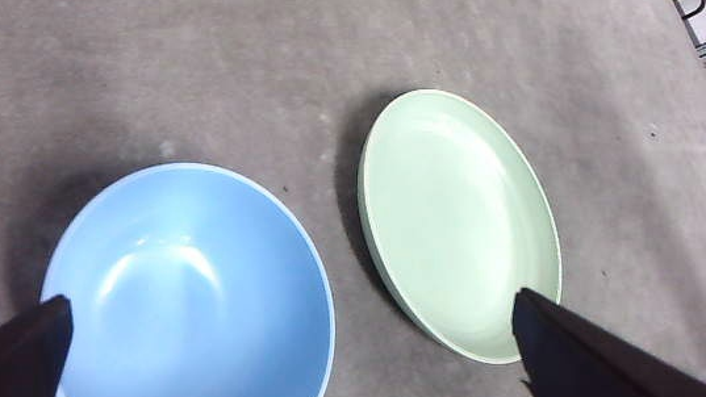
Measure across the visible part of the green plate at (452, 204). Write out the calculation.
True size ~ 19.4 cm
Edges: (398, 97), (517, 350)
Size in pixels = sqrt((517 - 398)**2 + (350 - 97)**2) = 280 px
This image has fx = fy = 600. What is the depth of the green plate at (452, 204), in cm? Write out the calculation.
Distance from the camera = focal length * true size / size in pixels = 600 * 19.4 / 280 = 41.6 cm
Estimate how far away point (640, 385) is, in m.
0.08
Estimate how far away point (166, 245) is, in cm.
30.9
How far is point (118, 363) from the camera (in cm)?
27.9
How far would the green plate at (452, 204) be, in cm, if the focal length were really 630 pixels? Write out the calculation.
Distance from the camera = focal length * true size / size in pixels = 630 * 19.4 / 280 = 43.6 cm
